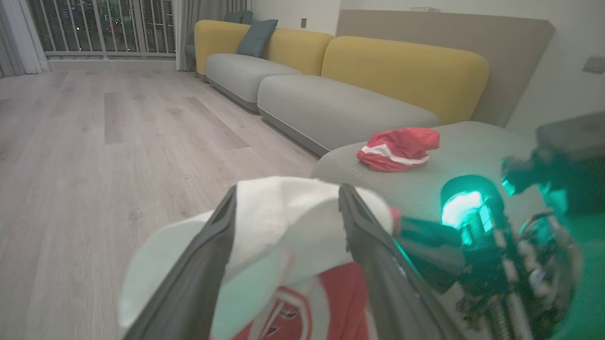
Hey, which is nearer the camera, the spot at (223, 9) or the yellow-backed sofa at (402, 68)? Between the yellow-backed sofa at (402, 68) and the spot at (223, 9), the nearer to the camera turns out to be the yellow-backed sofa at (402, 68).
camera to the spot at (351, 82) longer than camera to the spot at (145, 223)? (Y/N) Y
Between the spot at (309, 57) and the spot at (524, 88), which is further from where the shot was taken? Of the spot at (524, 88) and the spot at (309, 57), the more distant from the viewpoint is the spot at (309, 57).
What's the camera's distance to the spot at (268, 124) in meters? In this image, the depth of the spot at (268, 124) is roughly 1.87 metres.
